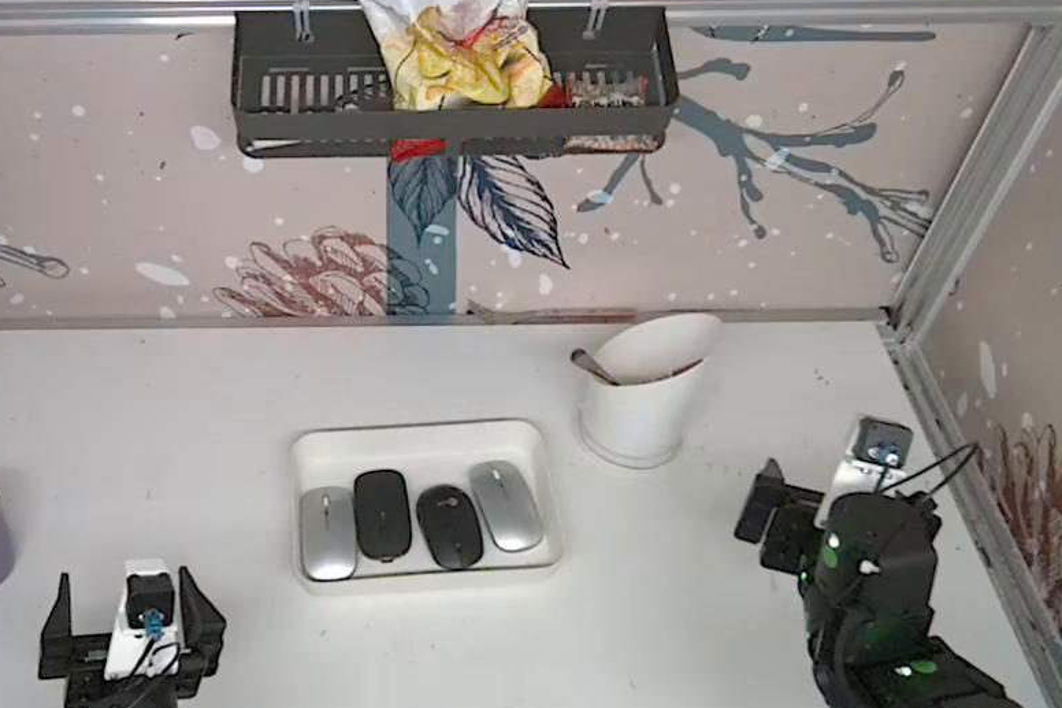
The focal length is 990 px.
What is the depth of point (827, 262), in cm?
122.2
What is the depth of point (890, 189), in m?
1.168
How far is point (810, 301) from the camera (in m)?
1.262
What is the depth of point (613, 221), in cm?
119.1
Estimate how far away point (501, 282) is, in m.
1.245
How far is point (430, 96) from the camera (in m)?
0.876
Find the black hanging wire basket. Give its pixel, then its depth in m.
(308, 84), 0.950 m
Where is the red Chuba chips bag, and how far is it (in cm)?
(457, 29), 86.7 cm
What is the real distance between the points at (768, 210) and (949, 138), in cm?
20.0
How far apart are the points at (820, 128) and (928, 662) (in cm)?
67.4
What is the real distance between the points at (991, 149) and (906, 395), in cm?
28.5
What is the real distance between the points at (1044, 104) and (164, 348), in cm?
99.8
